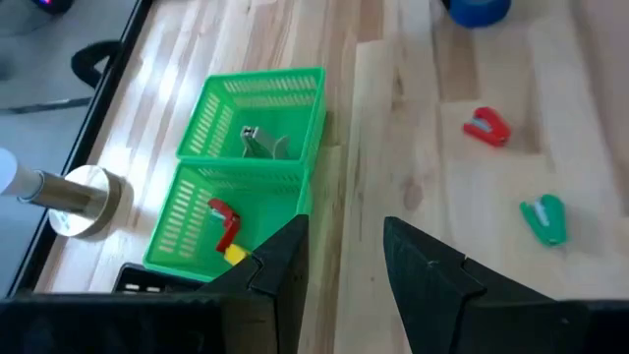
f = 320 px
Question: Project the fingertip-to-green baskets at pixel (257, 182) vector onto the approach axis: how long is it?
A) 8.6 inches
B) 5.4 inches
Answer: A) 8.6 inches

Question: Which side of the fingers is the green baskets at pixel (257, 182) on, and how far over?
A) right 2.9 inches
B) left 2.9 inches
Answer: B) left 2.9 inches

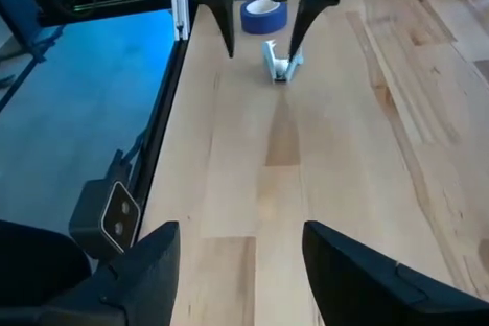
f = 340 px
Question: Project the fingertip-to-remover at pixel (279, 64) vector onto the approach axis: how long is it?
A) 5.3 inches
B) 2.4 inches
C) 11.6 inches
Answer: C) 11.6 inches

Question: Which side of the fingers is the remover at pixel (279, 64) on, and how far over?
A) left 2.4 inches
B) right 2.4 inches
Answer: B) right 2.4 inches

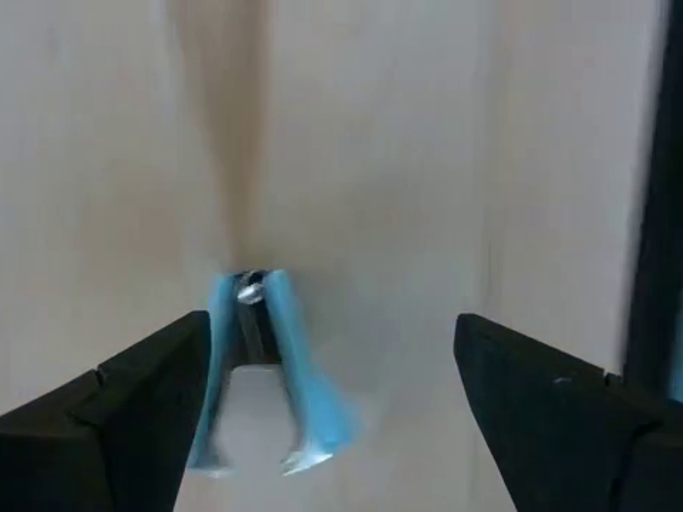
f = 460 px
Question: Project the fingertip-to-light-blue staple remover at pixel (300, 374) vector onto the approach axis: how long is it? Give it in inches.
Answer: 0.3 inches

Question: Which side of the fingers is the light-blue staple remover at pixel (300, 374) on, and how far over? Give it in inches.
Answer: left 0.3 inches

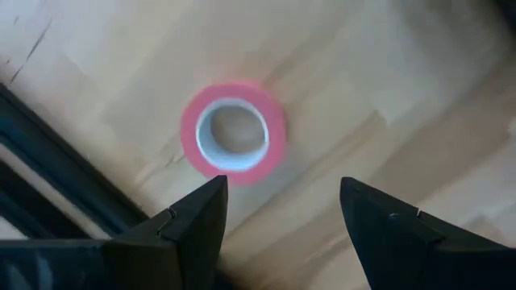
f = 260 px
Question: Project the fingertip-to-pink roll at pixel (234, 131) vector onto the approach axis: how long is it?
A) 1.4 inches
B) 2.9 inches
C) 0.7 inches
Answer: B) 2.9 inches

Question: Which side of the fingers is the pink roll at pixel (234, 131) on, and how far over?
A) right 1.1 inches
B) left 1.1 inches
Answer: B) left 1.1 inches

